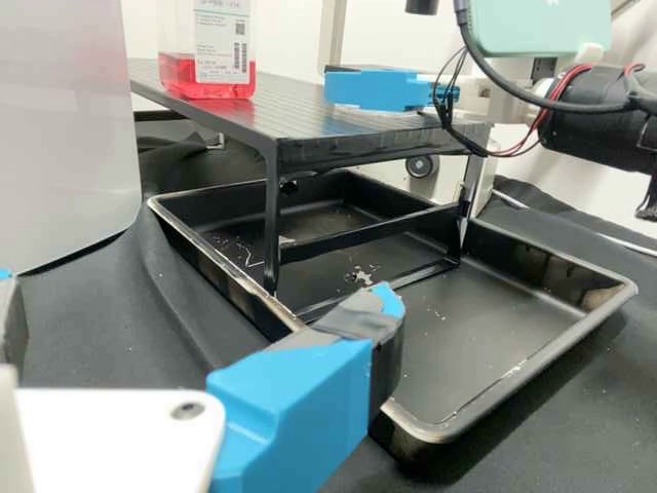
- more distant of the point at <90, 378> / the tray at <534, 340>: the tray at <534, 340>
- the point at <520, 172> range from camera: 30 in
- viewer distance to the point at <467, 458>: 11 in
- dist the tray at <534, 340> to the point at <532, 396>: 3 in
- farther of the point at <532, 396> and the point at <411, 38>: the point at <411, 38>
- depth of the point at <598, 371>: 14 in
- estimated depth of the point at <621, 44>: 25 in
